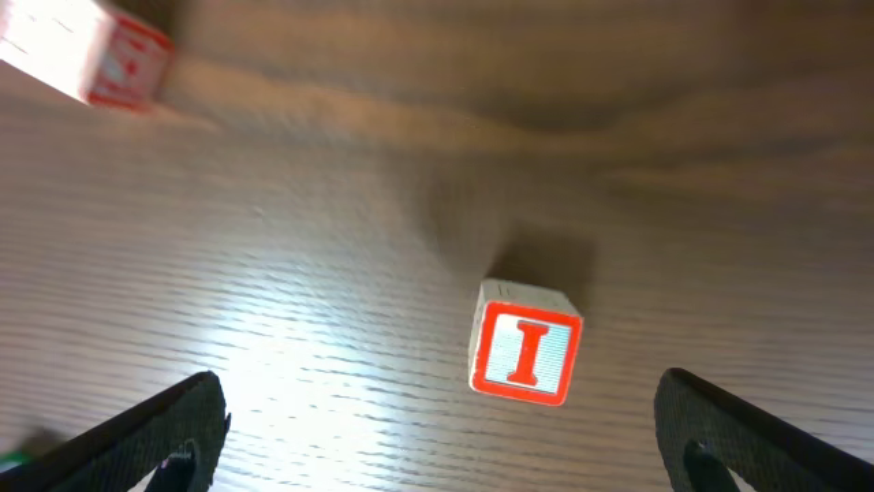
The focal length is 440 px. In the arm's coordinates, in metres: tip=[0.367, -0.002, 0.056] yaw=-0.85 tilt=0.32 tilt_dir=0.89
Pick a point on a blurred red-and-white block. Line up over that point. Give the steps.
Blurred red-and-white block: at (101, 55)
Where the gripper would land: (443, 319)
Gap right in the image: about -0.106 m
Gap up in the image: about 0.087 m
Image right, in the arm's axes = (cos(yaw), sin(yaw)) = (cos(-0.85), sin(-0.85)) = (0.660, -0.751)
Image up, in the arm's axes = (-sin(yaw), cos(yaw)) = (0.751, 0.660)
Move = gap right * image right + gap up * image up = -0.106 * (0.660, -0.751) + 0.087 * (0.751, 0.660) = (-0.005, 0.137) m
New position = tip + move = (0.367, -0.002) + (-0.005, 0.137) = (0.362, 0.135) m
Distance to move = sqrt((-0.005)^2 + 0.137^2) = 0.137 m
Lined up already (within 0.02 m)? 0.137 >= 0.02, so no
